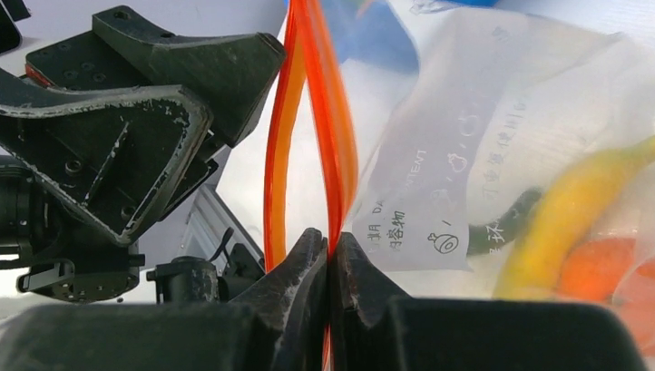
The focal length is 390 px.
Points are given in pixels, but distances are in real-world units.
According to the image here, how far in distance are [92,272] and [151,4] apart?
1.459 feet

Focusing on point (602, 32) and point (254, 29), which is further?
point (254, 29)

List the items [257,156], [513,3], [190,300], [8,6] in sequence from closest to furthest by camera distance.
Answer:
1. [8,6]
2. [513,3]
3. [190,300]
4. [257,156]

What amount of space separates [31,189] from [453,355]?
0.900 feet

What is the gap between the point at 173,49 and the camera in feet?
0.629

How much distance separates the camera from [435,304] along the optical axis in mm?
35

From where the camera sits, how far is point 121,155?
167 millimetres

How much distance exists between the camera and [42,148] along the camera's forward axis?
17.4 cm

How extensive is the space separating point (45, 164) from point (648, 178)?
1.141ft

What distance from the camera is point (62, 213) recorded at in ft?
0.852

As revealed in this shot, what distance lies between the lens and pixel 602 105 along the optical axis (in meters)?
0.279

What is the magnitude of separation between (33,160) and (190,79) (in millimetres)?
77

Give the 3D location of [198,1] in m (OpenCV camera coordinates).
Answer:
(-0.199, -0.284, 0.605)

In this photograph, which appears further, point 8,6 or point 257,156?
point 257,156

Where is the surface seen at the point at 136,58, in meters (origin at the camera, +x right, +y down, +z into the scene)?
(-0.100, -0.067, 0.207)

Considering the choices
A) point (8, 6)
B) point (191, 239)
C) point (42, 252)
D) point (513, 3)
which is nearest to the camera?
point (8, 6)

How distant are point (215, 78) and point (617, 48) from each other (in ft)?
0.955

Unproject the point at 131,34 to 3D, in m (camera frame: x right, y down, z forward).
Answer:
(-0.102, -0.079, 0.206)

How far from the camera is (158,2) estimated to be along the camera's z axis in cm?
57.9

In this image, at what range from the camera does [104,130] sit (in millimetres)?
162

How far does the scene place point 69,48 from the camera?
0.204 metres

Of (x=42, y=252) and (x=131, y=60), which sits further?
(x=42, y=252)

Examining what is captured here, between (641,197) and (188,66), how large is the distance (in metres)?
0.293
